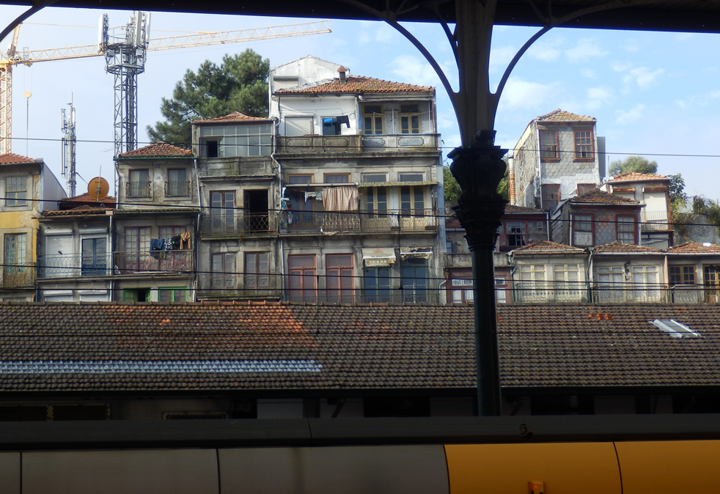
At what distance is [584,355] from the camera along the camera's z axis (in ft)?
71.1

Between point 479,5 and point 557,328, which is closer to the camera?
point 479,5

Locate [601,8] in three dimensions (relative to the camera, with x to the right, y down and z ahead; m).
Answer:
(3.31, -3.27, 12.94)

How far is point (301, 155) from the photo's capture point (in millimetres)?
45416

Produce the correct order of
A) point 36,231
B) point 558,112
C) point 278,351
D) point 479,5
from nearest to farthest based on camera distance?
point 479,5 < point 278,351 < point 36,231 < point 558,112

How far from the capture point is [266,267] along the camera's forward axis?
44012 millimetres

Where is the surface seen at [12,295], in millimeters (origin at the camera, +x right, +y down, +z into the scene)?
(-16509, 2314, 44225)

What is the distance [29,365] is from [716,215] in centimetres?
5056

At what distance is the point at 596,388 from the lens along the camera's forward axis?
19.9 meters

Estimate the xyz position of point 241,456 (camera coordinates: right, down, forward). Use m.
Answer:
(-1.11, 1.96, 8.78)

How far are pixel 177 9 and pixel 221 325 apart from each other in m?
11.1

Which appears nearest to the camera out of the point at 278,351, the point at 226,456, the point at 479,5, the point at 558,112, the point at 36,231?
the point at 226,456

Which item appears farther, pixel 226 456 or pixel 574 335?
pixel 574 335

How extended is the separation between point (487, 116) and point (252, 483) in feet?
18.9

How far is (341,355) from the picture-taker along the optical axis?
21.3 metres

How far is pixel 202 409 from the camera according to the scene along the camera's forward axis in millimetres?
20248

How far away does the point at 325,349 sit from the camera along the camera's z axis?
71.5 ft

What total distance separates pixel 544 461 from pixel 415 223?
117 ft

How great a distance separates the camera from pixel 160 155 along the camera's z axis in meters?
45.6

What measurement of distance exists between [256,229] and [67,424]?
36108 mm

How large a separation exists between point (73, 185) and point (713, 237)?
42.3 metres

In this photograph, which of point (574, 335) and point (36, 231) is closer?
point (574, 335)

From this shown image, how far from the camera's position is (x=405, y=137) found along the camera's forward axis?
4624 centimetres
